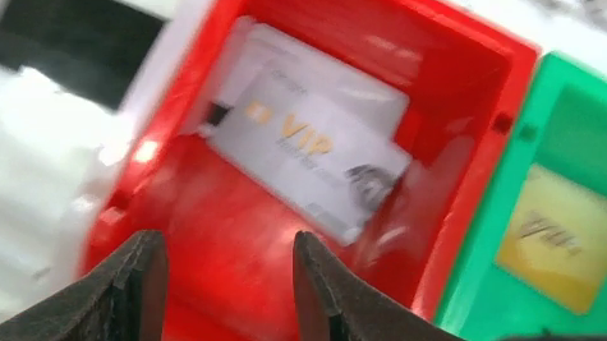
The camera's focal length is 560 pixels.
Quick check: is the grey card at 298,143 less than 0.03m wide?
no
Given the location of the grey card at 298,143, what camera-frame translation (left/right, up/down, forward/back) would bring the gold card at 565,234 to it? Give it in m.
left by 0.136m / up by 0.045m / back by 0.008m
